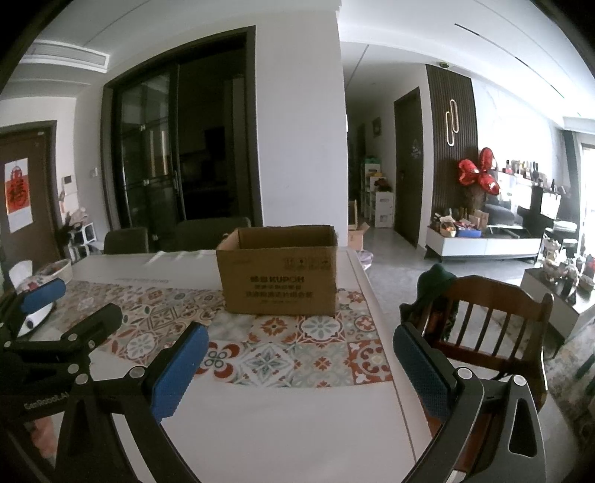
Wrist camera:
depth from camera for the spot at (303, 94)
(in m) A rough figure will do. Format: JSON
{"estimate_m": 1.23}

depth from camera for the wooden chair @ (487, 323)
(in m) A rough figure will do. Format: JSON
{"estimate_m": 0.39}

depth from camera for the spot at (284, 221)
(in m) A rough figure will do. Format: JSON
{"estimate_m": 1.58}

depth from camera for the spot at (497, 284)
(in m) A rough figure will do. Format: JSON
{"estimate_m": 0.38}

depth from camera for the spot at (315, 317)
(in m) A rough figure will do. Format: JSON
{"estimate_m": 0.46}

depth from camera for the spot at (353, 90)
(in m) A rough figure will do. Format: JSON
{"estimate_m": 2.93}

